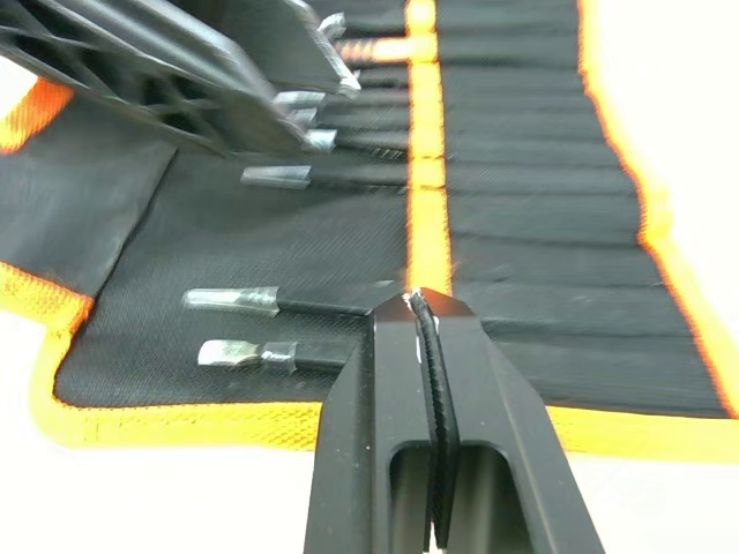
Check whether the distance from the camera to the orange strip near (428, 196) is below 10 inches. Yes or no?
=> Yes.
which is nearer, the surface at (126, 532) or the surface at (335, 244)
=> The surface at (126, 532).
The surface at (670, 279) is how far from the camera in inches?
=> 4.6 inches.
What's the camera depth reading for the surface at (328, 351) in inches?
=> 4.2 inches.
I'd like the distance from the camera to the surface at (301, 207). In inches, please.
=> 5.5 inches.
